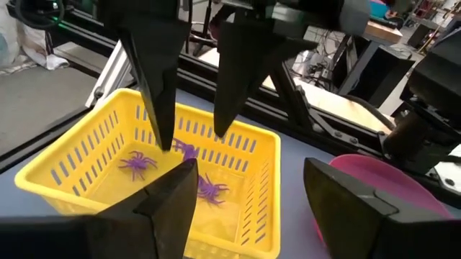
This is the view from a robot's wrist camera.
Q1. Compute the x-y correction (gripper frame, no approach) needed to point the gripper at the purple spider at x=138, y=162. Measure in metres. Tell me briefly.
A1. The gripper should go 0.095m left and 0.048m down.

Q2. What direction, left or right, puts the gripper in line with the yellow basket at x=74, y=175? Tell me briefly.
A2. The answer is left.

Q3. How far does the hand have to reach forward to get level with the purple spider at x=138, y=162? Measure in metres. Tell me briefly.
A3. Still 0.095m.

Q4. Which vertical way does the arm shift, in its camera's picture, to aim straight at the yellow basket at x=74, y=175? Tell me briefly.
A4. Down, in the image.

